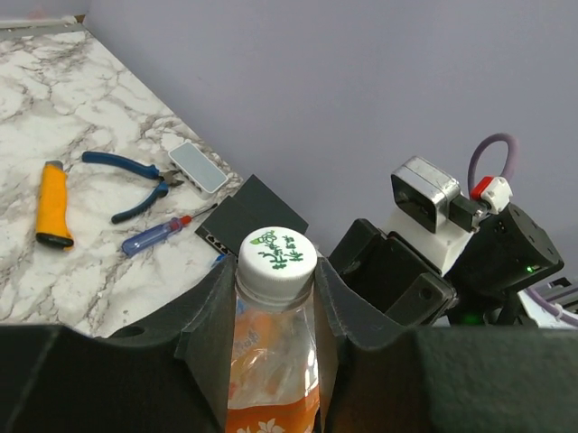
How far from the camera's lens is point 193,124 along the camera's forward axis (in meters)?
0.74

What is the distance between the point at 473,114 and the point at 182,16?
54.2cm

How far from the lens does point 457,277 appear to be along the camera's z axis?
302 mm

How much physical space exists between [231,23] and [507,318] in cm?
61.5

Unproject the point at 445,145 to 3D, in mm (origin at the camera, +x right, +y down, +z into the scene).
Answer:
(266, -131, 610)

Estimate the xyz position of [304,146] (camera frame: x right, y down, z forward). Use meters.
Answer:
(0.025, -0.146, 0.698)

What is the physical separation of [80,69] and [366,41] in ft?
1.61

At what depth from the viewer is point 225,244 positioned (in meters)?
0.57

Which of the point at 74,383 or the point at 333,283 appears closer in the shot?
the point at 74,383

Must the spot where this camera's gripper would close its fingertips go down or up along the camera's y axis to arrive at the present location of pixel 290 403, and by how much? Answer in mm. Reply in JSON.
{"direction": "down", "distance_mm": 56}

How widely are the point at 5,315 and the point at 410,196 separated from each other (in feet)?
1.35

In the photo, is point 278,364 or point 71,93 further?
point 71,93

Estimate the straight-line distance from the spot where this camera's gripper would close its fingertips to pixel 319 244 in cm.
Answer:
66.4

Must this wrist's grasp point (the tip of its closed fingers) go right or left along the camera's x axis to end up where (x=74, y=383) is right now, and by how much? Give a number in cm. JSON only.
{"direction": "left", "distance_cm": 1.9}

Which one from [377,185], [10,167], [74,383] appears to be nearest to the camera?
[74,383]

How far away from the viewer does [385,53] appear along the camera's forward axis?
0.57m

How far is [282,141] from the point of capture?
2.324 feet

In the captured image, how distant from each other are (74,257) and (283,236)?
0.40m

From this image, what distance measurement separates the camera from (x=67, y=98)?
559 millimetres

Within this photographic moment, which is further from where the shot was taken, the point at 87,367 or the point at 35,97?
the point at 35,97

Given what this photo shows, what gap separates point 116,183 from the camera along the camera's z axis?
532mm

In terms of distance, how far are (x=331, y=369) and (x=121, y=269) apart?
18.03 inches

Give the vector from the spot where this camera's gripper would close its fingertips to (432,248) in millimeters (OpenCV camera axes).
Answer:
(105, 1, 99)

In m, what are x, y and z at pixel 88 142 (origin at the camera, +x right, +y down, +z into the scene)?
(-0.314, -0.121, 0.539)

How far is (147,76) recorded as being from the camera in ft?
2.36

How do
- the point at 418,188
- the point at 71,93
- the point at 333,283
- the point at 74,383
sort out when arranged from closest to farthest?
the point at 74,383 < the point at 333,283 < the point at 418,188 < the point at 71,93

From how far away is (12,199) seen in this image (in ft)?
1.40
